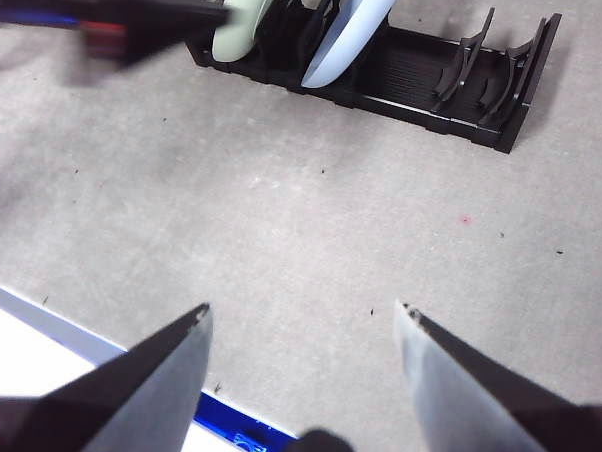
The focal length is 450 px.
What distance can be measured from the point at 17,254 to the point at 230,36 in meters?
0.340

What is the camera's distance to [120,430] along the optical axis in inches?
3.07

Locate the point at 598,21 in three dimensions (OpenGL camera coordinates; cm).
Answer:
(34.6, 23.8, -51.6)

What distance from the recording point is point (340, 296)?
44.2cm

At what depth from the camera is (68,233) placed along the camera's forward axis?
0.519 m

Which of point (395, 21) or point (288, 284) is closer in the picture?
point (288, 284)

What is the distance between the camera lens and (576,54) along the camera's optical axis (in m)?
0.504

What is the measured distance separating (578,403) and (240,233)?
34.7cm

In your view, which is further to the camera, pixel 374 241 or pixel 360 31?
pixel 374 241

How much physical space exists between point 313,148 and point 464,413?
0.441 metres

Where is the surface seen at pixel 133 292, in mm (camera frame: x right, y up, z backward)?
(-175, -70, -479)

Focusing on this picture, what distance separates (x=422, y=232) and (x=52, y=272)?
1.313ft

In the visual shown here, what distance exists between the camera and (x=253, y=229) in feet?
1.592

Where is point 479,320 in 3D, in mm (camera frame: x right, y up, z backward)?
(164, -87, -412)

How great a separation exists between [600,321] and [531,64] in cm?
24.4

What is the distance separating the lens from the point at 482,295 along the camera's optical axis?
1.378 ft

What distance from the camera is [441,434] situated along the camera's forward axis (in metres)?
0.102

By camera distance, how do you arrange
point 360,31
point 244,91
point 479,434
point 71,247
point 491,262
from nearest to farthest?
1. point 479,434
2. point 360,31
3. point 491,262
4. point 71,247
5. point 244,91

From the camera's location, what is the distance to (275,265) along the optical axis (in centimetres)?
46.6

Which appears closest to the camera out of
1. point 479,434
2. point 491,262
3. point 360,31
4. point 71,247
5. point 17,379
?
point 479,434

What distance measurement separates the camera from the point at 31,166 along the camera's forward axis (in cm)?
56.5

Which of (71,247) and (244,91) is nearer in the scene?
(71,247)
